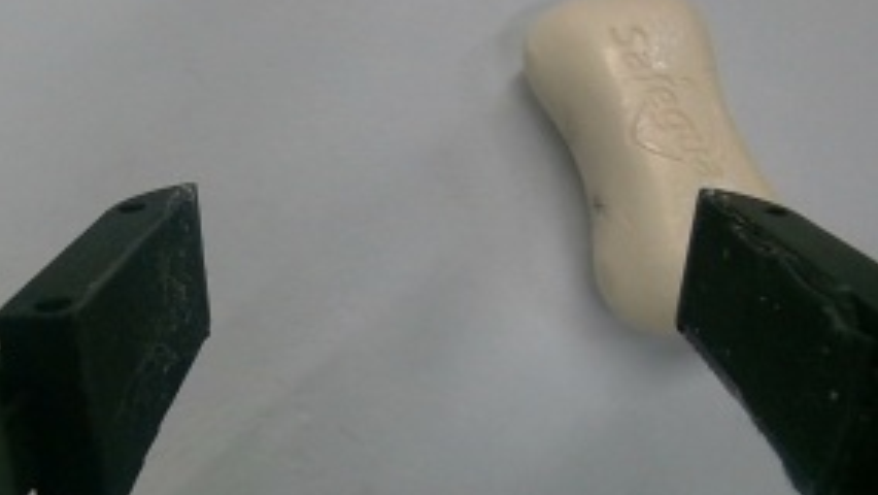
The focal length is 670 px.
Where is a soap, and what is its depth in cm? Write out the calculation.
Position in the image: (641, 137)
Opposite edges: (582, 179), (734, 126)
Size in pixels = sqrt((734 - 582)^2 + (179 - 126)^2) = 161 px
Actual size ≈ 3.8 cm
Depth = focal length * actual size / size in pixels = 670 * 3.8 / 161 = 15.8 cm
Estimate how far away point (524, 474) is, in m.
0.165
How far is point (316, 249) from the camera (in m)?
0.179
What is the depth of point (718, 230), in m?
0.094
